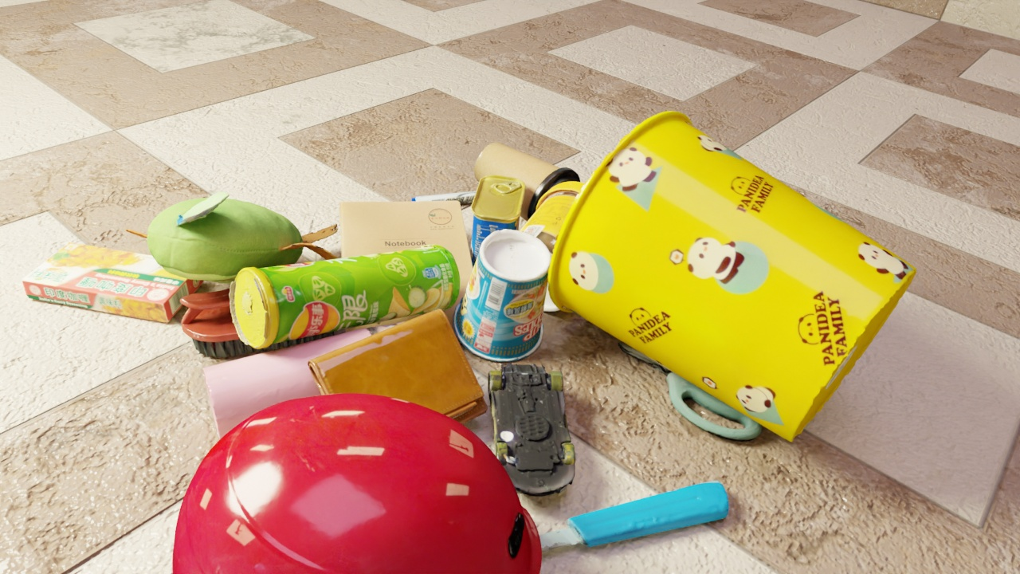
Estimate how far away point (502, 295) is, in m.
0.692
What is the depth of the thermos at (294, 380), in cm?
67.4
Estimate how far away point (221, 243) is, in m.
0.706
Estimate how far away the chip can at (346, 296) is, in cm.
70.2
